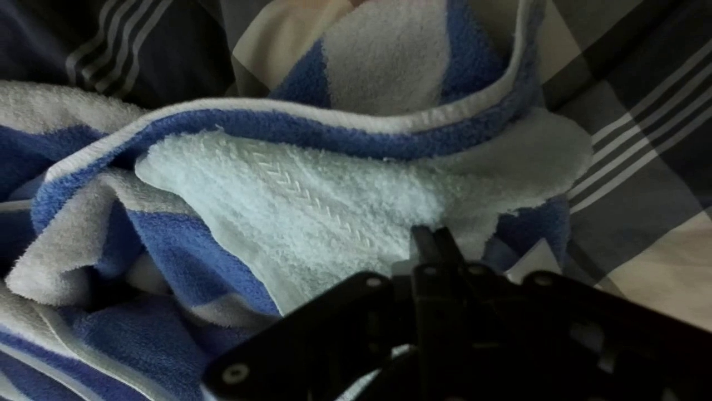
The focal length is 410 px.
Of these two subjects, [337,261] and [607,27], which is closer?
[337,261]

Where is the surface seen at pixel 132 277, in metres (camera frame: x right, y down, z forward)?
(-0.169, 0.055, 0.305)

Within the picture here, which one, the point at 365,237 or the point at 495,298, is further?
the point at 365,237

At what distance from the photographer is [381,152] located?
0.17 m

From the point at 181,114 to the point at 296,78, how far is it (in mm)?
67

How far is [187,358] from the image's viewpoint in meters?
0.26

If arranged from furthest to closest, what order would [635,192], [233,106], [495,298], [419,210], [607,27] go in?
[635,192] > [607,27] > [233,106] > [419,210] > [495,298]

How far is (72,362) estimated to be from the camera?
301 millimetres

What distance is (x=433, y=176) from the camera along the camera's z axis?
0.539 feet

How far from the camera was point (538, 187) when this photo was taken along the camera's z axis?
179mm

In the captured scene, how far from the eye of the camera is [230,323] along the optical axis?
0.28m

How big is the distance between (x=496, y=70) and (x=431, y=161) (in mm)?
66

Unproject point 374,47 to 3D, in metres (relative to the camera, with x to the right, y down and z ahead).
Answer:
(0.009, -0.083, 0.216)

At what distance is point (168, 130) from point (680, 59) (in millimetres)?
290

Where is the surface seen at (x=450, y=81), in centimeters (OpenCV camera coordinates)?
(4.6, -6.0, 20.1)

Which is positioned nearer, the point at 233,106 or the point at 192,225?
the point at 233,106

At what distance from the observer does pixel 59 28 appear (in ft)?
0.86

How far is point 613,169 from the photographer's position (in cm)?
26.3

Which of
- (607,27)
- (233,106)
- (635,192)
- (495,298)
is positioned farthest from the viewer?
(635,192)

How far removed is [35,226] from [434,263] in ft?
0.85

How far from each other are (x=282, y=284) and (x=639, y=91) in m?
0.23

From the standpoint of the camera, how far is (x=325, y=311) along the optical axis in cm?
10.6

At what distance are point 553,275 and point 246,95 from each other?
0.21m
